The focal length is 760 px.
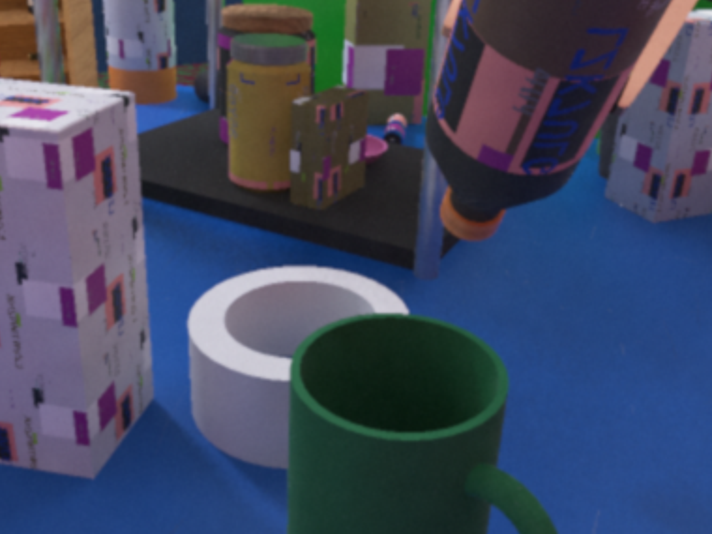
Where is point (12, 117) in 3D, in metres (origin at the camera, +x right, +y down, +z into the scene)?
(-0.128, -0.056, 0.289)

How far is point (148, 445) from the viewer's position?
371 millimetres

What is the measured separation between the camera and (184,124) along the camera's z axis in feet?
2.56

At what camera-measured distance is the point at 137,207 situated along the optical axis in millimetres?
351

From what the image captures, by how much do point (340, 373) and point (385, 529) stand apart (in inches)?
2.46

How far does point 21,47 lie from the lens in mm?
2220

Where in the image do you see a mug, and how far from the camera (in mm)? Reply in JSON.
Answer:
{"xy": [405, 495], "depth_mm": 223}

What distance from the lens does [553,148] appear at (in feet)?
0.91

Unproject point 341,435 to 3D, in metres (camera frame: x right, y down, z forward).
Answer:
(-0.004, 0.047, 0.219)

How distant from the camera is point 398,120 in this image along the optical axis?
2.672ft

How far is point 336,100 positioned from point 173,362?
0.24 metres

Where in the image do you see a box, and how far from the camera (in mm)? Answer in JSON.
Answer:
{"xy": [328, 145], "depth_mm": 574}

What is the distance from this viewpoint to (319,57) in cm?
127.3

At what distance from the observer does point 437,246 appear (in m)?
0.52
